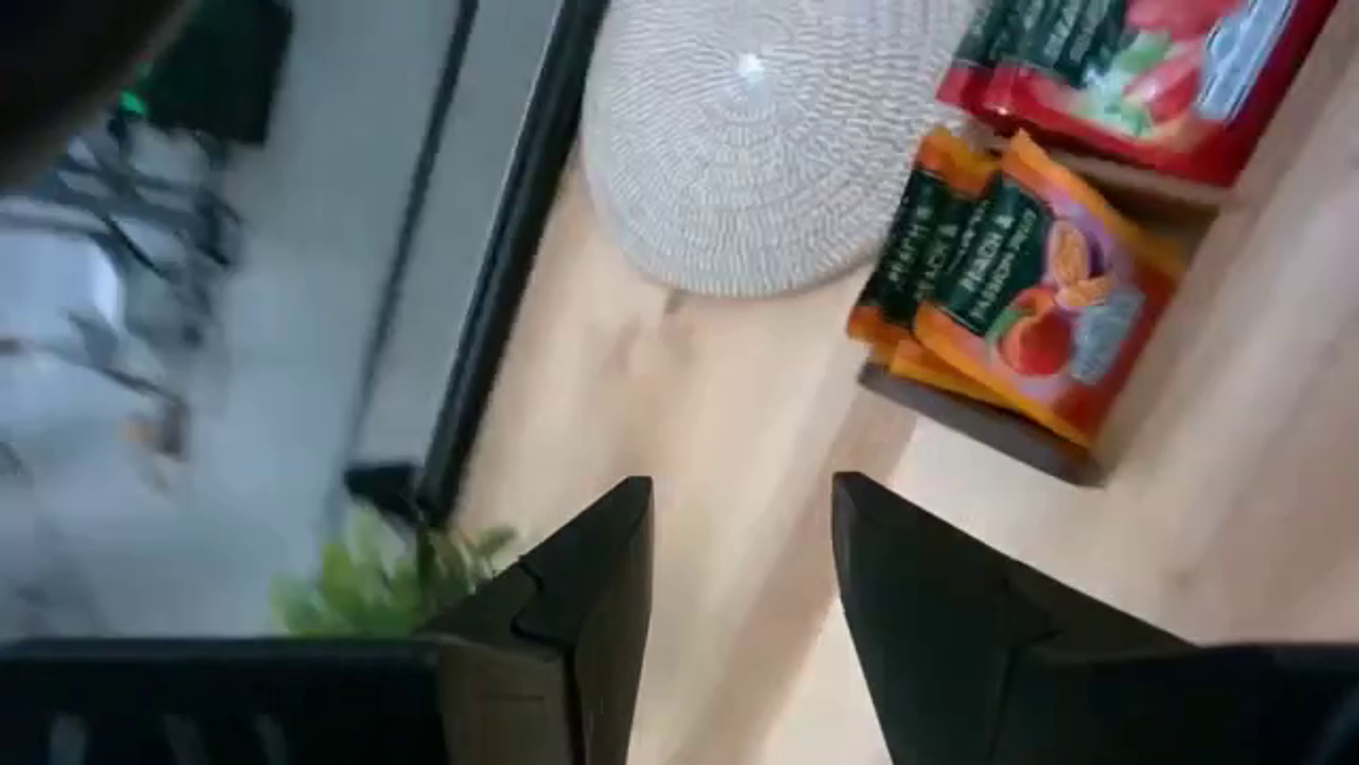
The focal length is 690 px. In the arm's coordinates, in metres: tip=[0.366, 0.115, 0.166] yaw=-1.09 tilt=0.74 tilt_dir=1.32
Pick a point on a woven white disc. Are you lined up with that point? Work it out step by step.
Woven white disc: pixel (761, 109)
Going straight down, the gripper lands at: (977, 486)
Gap right in the picture ≈ -0.075 m
Gap up in the picture ≈ 0.160 m
Picture right, in the arm's axes = (cos(yaw), sin(yaw)) = (cos(-1.09), sin(-1.09)) = (0.462, -0.887)
Picture up, in the arm's axes = (-sin(yaw), cos(yaw)) = (0.887, 0.462)
Move = gap right × picture right + gap up × picture up = -0.075 × (0.462, -0.887) + 0.160 × (0.887, 0.462) = (0.107, 0.140) m
New position = tip + move = (0.366, 0.115) + (0.107, 0.140) = (0.473, 0.255) m
Length of the move = √(0.107² + 0.140²) = 0.176 m
Lined up (within 0.02 m)? 0.176 ≥ 0.02, so no
